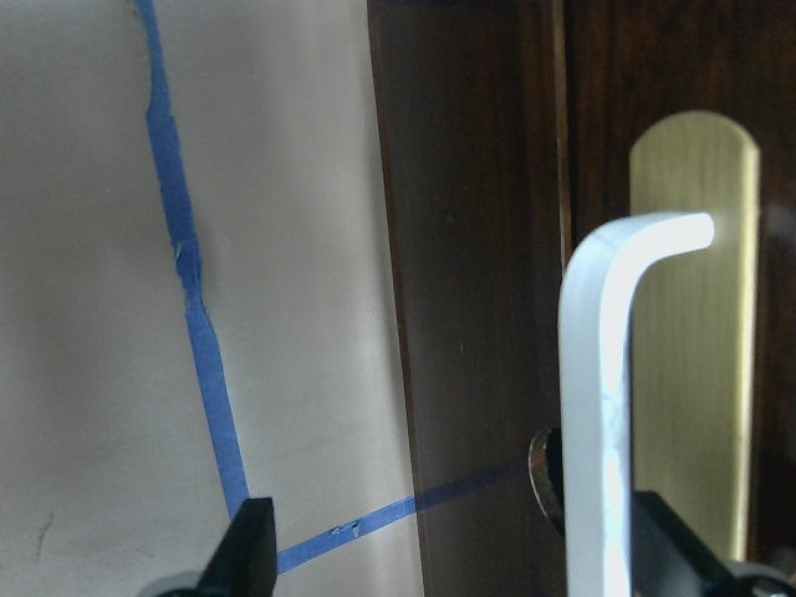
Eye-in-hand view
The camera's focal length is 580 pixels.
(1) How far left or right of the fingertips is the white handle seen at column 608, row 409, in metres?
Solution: right 0.030
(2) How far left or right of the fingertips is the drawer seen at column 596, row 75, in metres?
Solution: right 0.036
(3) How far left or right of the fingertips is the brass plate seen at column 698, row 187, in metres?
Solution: right 0.050
